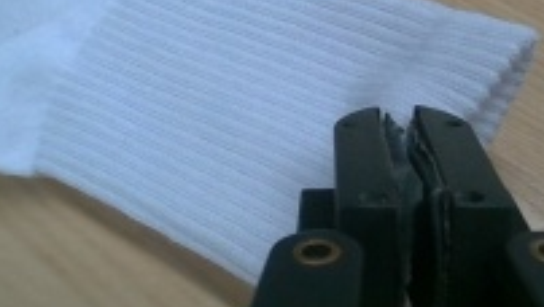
**Question:** Could you figure out which of the point at (356, 90) and the point at (125, 9) is farther away?
**Answer:** the point at (125, 9)

**Question:** Between the point at (141, 216) and the point at (20, 41), what's the distance, in m?
**Answer:** 0.073m

**Question:** Is it the point at (20, 41) or the point at (141, 216) that's closer to the camera?
**Answer:** the point at (141, 216)

